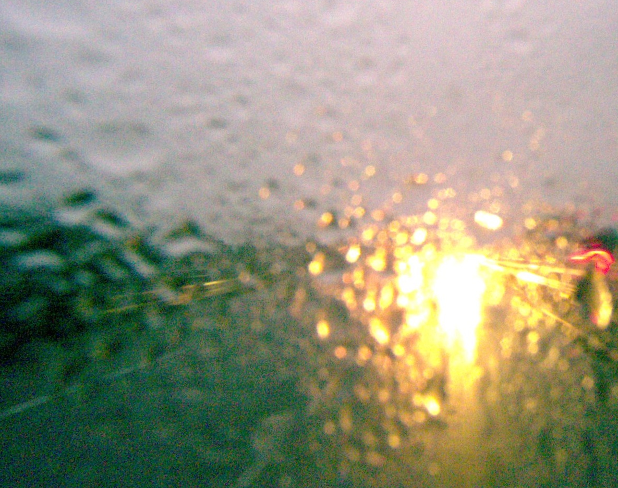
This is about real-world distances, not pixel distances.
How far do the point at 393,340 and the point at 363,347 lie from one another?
0.74 metres

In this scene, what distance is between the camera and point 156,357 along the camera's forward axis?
9.67 meters

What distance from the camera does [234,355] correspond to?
30.2 feet

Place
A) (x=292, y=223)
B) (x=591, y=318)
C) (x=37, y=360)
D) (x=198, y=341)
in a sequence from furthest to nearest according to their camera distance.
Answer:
(x=292, y=223), (x=198, y=341), (x=37, y=360), (x=591, y=318)

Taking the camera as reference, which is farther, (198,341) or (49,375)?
(198,341)

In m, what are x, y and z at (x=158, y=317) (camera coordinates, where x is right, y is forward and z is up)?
(-4.18, 16.15, -2.23)

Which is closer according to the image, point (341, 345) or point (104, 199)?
point (341, 345)

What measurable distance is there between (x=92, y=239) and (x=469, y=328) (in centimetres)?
1854

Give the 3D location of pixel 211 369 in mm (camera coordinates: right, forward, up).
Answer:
(-1380, 8127, -1975)

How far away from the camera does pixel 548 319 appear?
9.51m

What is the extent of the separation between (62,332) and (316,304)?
7.22 metres

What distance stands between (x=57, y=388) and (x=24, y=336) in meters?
4.58

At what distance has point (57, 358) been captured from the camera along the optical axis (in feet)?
33.9

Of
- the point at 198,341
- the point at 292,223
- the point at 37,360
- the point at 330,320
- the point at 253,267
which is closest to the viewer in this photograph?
the point at 37,360

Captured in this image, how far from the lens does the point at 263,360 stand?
8378mm

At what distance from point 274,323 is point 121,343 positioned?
10.8 ft

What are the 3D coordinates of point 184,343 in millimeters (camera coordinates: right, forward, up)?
(-2334, 10875, -2065)

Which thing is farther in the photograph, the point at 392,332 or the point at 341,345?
the point at 392,332

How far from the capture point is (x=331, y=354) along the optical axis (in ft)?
27.4

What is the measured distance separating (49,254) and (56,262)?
2.84 feet

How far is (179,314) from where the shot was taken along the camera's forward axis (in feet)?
56.3

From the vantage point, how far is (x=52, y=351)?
1129 centimetres

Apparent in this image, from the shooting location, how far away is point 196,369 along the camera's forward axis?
27.0 feet
